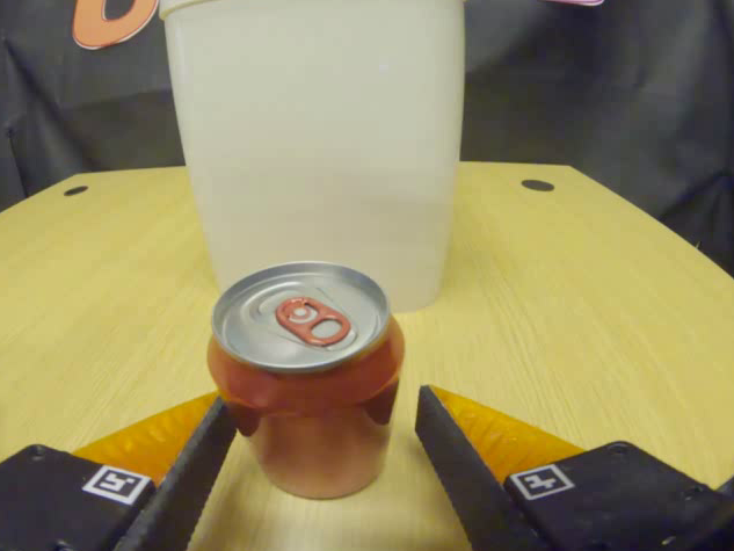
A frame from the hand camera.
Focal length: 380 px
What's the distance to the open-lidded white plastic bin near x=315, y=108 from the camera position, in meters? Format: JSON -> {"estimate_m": 0.194}
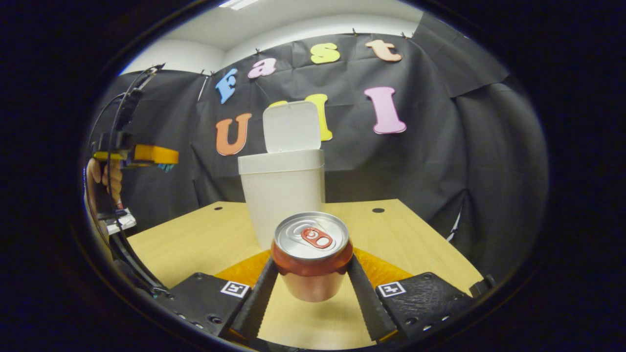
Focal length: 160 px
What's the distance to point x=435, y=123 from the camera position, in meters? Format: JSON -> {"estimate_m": 0.571}
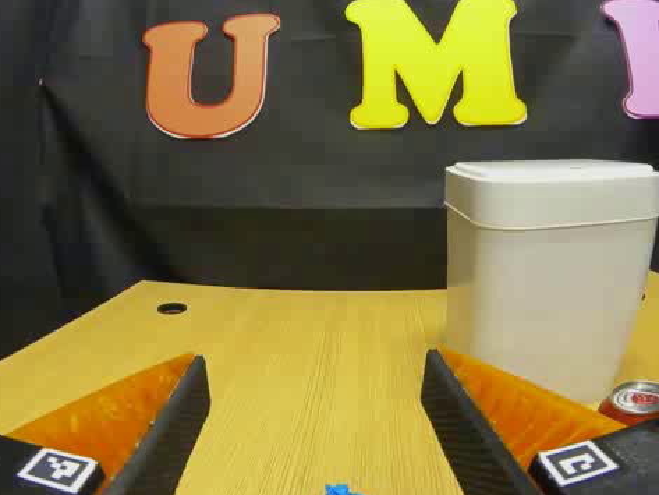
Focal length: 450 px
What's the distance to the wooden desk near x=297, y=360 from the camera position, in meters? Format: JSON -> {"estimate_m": 0.552}
